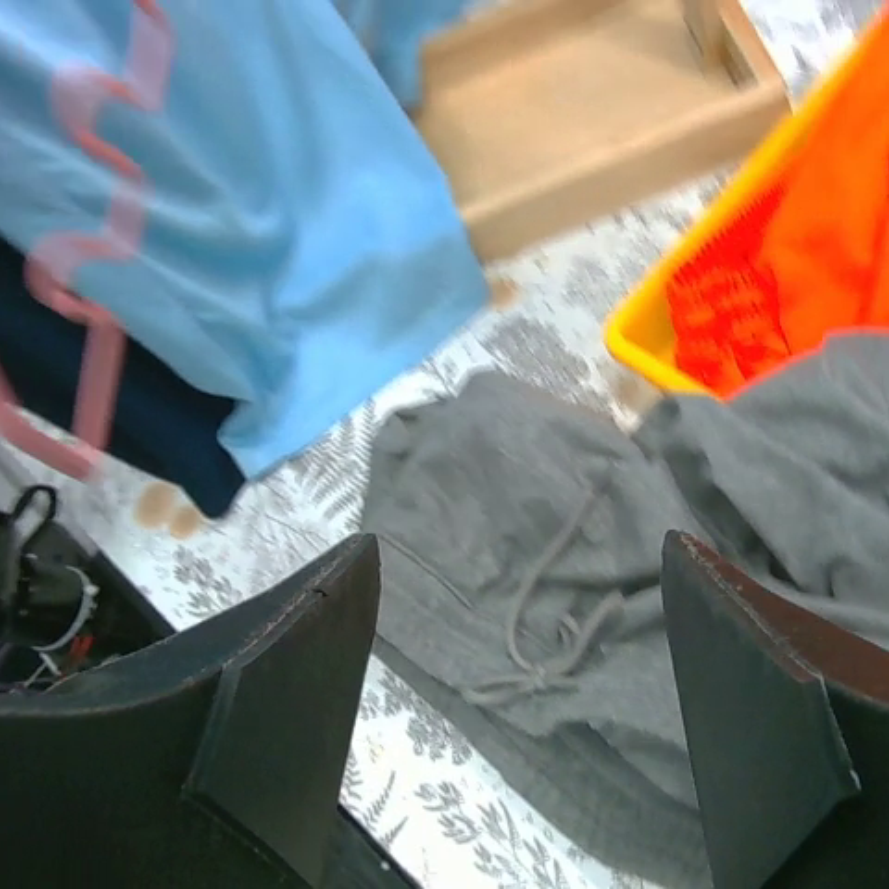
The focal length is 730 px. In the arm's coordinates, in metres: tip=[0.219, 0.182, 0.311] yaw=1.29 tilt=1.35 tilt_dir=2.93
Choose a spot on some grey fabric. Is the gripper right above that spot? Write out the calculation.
Grey fabric: pixel (519, 517)
Spot straight below the gripper: (684, 701)
Offset right in the picture ≈ -0.081 m
Offset up in the picture ≈ 0.101 m
Picture right, in the arm's axes = (cos(yaw), sin(yaw)) = (cos(1.29), sin(1.29)) = (0.277, 0.961)
Picture up, in the arm's axes = (-sin(yaw), cos(yaw)) = (-0.961, 0.277)
Move = offset right × picture right + offset up × picture up = -0.081 × (0.277, 0.961) + 0.101 × (-0.961, 0.277) = (-0.119, -0.050) m
Goal = tip + move = (0.219, 0.182) + (-0.119, -0.050) = (0.100, 0.132) m
Distance to move = √((-0.119)² + (-0.050)²) = 0.129 m
Lined up (within 0.02 m)? 0.129 ≥ 0.02, so no
